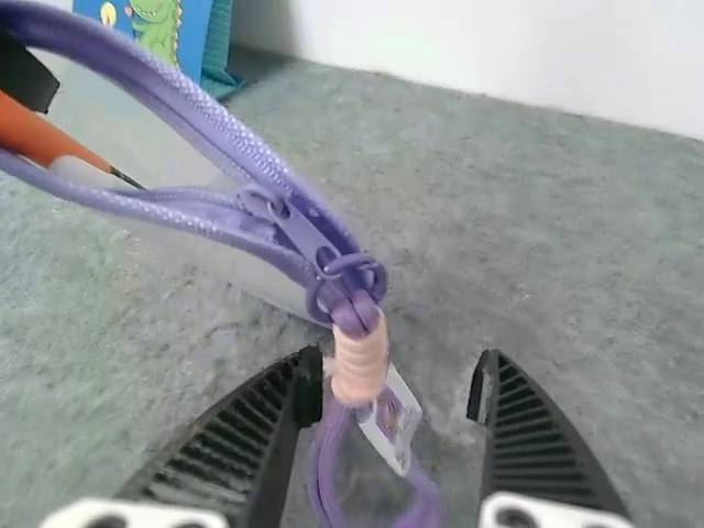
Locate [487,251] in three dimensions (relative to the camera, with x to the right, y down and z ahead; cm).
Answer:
(8.5, -0.9, 34.0)

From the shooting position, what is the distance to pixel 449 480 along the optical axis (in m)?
0.242

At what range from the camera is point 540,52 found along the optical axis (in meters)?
0.425

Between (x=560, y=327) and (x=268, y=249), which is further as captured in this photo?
(x=560, y=327)

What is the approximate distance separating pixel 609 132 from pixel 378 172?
7.74 inches

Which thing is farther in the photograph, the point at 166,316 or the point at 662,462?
the point at 166,316

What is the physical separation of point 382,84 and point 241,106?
0.144 metres

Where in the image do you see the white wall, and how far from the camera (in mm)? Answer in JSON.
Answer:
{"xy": [495, 55], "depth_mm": 448}

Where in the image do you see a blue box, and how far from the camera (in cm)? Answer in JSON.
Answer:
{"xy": [154, 28], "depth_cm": 48.9}

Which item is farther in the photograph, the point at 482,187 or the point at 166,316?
the point at 482,187

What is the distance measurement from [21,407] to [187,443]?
266mm

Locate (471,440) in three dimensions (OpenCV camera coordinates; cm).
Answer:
(5.5, 9.0, 25.4)

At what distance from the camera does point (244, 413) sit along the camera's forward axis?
10.2cm

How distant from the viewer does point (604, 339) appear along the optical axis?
286mm

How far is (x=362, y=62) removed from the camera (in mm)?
525

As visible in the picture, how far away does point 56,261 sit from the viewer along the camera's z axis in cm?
37.5

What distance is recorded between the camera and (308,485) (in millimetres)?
247

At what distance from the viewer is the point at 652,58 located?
384mm

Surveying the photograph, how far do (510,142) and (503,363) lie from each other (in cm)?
34.1
